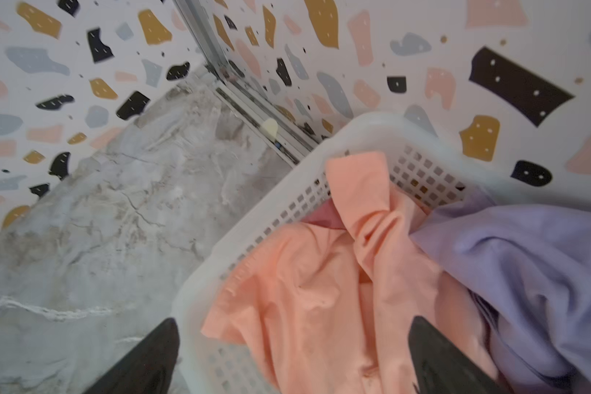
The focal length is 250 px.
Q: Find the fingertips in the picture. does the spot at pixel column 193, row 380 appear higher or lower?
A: Lower.
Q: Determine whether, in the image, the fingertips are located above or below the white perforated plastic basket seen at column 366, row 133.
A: Below.
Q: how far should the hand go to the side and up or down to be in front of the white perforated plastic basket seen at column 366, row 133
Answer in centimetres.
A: Right: 7.1 centimetres / up: 2.8 centimetres.
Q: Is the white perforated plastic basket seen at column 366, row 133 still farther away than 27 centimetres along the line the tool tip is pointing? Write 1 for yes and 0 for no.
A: 0
